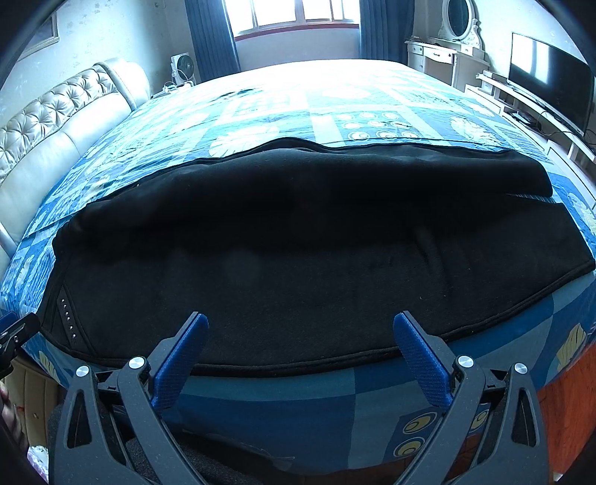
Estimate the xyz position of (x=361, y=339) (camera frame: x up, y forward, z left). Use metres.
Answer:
(-0.058, 0.140, -0.039)

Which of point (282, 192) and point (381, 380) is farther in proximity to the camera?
point (282, 192)

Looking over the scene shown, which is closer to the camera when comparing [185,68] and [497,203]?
[497,203]

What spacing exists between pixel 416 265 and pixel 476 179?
15.2 centimetres

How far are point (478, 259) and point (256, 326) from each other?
19.5cm

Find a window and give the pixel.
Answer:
(294, 14)

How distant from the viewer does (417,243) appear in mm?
181

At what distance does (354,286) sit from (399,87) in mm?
723

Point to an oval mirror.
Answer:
(457, 16)

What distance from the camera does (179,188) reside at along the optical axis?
21.0cm

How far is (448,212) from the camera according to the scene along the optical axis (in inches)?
7.76

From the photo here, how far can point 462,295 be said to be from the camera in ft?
0.478

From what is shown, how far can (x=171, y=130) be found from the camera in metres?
0.499

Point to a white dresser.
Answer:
(443, 56)

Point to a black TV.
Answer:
(551, 75)

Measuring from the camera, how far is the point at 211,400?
0.402 feet

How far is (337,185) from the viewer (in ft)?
0.679

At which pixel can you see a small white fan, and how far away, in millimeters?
(183, 71), 1685 millimeters

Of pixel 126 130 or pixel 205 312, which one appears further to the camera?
pixel 126 130

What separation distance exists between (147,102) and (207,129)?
142.3 centimetres

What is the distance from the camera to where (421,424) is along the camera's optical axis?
102 mm

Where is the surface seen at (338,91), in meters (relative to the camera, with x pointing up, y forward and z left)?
(0.428, 0.508, -0.097)
